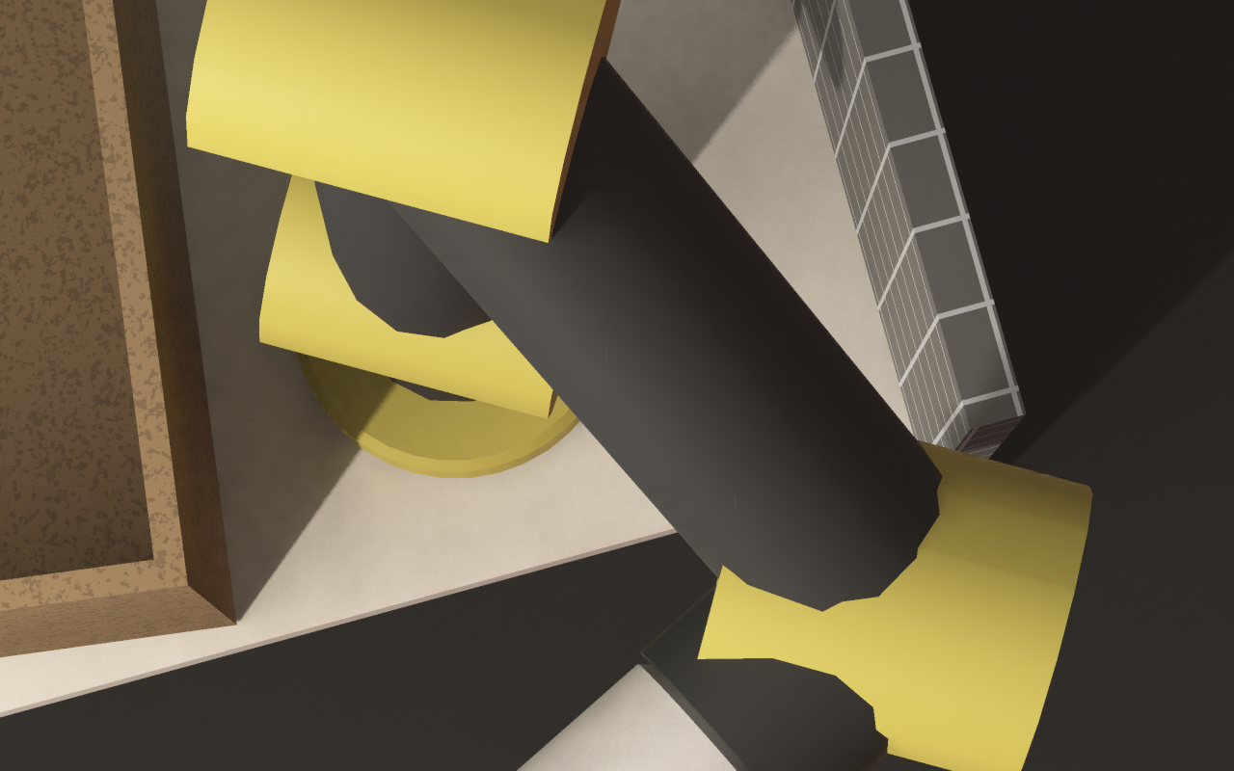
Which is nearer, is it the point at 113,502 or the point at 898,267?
the point at 898,267

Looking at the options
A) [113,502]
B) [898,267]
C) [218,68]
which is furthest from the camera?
[113,502]

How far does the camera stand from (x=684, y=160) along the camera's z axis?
136.4 cm

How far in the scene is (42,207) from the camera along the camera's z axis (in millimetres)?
1854

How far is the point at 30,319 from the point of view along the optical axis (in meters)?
1.849

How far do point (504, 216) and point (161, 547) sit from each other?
0.350 m

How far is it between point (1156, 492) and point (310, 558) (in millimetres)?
942

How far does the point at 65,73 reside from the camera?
1860mm

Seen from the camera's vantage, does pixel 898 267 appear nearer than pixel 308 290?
No

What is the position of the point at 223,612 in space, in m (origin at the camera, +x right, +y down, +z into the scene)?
(-0.147, 0.085, 1.774)

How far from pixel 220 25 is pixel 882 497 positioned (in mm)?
263

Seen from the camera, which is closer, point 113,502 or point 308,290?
point 308,290

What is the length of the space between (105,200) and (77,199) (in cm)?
1.1

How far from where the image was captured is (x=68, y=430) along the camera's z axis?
6.051 feet

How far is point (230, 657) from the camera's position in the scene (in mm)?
2673

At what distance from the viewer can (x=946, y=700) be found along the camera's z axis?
143.2 cm

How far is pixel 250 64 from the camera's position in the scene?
128.7cm

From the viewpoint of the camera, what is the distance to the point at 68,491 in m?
1.842

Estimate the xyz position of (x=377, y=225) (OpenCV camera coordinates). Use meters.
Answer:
(-0.072, -0.048, 1.434)

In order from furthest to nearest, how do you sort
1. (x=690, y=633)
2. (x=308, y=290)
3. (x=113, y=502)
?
(x=113, y=502)
(x=308, y=290)
(x=690, y=633)

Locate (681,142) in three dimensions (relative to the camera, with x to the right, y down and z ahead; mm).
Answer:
(25, -95, 1863)

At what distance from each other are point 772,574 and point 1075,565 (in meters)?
0.092

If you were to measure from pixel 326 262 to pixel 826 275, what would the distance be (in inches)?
11.84
